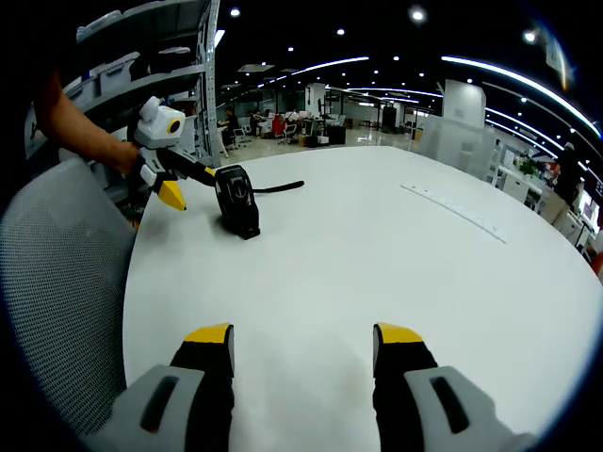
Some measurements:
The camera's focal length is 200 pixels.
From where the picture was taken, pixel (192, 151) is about 110.8cm away.
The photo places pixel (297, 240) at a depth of 26.4cm.
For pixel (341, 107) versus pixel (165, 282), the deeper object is pixel (341, 107).
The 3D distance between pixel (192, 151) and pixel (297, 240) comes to 126.2cm.
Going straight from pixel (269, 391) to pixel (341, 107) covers 648.1cm.
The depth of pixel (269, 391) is 11.0cm.
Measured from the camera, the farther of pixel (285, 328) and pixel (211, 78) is pixel (211, 78).
